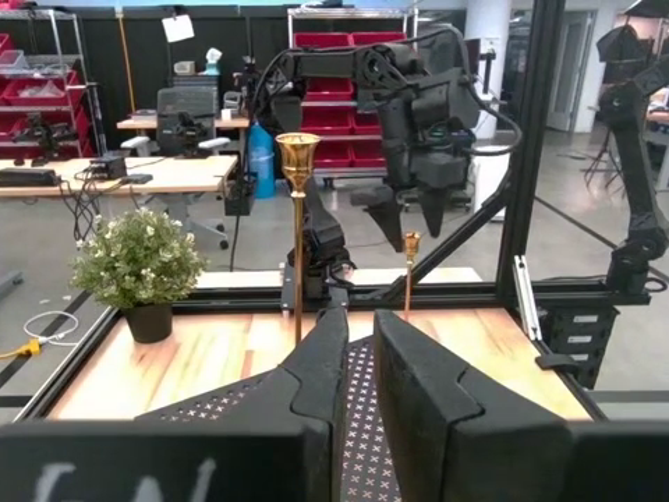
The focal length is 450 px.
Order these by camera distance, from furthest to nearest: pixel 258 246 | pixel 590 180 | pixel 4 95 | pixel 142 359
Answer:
pixel 590 180 → pixel 4 95 → pixel 258 246 → pixel 142 359

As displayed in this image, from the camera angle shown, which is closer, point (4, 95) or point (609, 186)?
point (4, 95)

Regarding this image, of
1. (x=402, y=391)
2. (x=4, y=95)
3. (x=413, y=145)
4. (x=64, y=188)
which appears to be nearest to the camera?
(x=402, y=391)

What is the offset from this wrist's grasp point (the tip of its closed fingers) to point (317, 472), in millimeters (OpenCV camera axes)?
(-9, 3, -62)

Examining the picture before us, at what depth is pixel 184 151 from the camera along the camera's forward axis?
113.59 inches

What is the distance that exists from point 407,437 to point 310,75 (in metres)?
0.699

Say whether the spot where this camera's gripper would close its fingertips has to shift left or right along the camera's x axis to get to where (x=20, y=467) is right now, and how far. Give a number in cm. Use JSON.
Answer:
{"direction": "left", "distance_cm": 3.2}

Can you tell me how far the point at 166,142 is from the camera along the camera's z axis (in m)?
2.868

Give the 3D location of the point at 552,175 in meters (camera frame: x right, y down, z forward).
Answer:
(2.456, -0.856, 5.146)

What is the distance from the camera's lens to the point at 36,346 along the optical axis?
7.252ft

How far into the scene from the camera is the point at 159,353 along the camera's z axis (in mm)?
712

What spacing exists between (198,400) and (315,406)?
15.81 inches

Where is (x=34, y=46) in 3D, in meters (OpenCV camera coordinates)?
(-2.749, -1.870, 4.026)

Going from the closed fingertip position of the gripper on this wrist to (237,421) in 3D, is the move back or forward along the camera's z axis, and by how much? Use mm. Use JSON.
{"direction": "back", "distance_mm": 51}

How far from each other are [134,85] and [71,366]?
416.4 cm

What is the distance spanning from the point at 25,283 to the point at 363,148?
10.428 feet

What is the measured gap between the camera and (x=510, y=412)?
6.1cm

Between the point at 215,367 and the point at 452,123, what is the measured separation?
48.6cm

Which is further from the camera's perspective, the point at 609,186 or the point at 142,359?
the point at 609,186

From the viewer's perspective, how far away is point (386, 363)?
9.0 cm

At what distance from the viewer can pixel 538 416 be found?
0.199 feet

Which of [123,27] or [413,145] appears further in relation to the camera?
[123,27]

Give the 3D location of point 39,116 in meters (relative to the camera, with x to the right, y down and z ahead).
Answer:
(-2.469, -1.127, 3.684)

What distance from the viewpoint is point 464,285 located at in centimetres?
90.5

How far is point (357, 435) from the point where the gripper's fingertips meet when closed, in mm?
305

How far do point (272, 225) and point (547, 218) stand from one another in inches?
94.41

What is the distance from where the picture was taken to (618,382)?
2077mm
